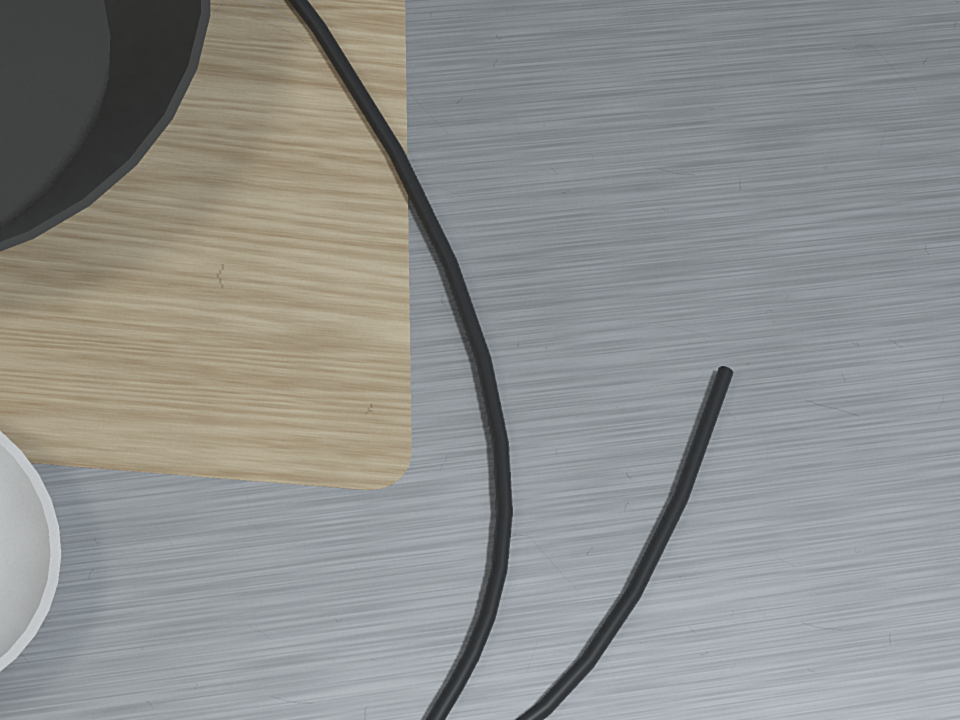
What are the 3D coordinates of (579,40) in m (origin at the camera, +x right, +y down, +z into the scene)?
(0.033, -0.107, 1.129)

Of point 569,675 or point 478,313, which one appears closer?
point 569,675

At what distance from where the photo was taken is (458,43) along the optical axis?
111.7 centimetres

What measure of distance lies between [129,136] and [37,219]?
4.2 cm

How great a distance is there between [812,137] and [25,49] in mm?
262

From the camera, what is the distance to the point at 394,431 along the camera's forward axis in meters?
1.035

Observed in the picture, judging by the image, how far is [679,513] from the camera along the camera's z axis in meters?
1.036

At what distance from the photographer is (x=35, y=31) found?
3.541 feet

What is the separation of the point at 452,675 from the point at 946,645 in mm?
158

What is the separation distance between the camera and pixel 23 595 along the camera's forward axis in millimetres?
966

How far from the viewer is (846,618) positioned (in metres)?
1.035

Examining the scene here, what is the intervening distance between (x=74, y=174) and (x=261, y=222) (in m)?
0.062

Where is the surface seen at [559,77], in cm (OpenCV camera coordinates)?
(2.6, -9.4, 111.9)

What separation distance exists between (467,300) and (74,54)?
149 mm

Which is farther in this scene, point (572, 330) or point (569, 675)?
point (572, 330)

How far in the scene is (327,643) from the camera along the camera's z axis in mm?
994

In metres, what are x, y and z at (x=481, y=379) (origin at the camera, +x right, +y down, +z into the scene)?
(0.000, 0.006, 1.047)

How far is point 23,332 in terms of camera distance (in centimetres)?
102.6

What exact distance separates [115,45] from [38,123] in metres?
0.039

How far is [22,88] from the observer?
1067 millimetres
